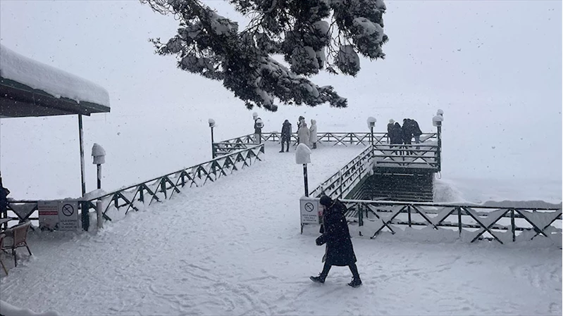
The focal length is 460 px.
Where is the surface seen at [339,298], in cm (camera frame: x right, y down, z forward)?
(89, 215, 699)

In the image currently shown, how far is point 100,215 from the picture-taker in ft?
36.1

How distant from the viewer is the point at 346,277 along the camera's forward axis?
7.78 m

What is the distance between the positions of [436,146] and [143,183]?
13035 mm

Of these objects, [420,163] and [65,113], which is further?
[420,163]

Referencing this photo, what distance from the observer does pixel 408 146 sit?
779 inches

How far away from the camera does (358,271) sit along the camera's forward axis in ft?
26.3

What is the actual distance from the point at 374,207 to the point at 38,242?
7.70 meters

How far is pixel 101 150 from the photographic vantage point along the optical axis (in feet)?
40.3

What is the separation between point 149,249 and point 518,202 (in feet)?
25.4

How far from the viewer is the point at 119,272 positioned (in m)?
8.38

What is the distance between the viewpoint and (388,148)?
21562 millimetres

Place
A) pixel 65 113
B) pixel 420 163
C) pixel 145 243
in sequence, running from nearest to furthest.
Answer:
pixel 145 243
pixel 65 113
pixel 420 163

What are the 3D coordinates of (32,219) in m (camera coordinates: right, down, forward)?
(-6.21, 1.53, 11.37)

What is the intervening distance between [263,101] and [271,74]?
20.8 inches

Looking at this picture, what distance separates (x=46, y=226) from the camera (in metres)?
11.0

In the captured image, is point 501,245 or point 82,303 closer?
point 82,303

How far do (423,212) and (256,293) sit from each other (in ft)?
14.2

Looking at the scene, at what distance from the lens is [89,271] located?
8.48m

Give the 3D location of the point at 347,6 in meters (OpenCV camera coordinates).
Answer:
(0.99, -2.27, 6.83)

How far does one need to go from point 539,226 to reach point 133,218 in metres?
9.52

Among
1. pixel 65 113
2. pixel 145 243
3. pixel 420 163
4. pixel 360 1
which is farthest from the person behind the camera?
pixel 420 163
